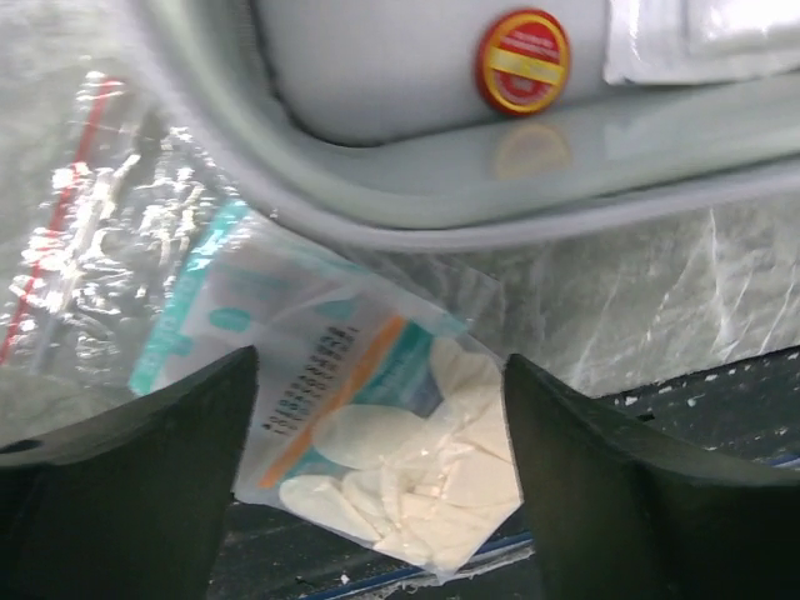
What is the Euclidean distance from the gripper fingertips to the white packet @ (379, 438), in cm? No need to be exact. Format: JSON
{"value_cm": 4}
